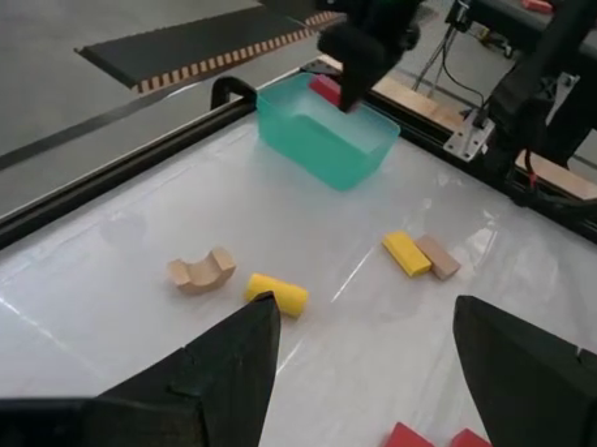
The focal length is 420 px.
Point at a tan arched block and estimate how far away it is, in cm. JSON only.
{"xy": [202, 271], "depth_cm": 42.8}
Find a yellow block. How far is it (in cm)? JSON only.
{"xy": [290, 297], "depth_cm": 41.6}
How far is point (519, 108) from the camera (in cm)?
57.8
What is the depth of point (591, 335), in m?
0.510
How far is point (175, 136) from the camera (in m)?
0.560
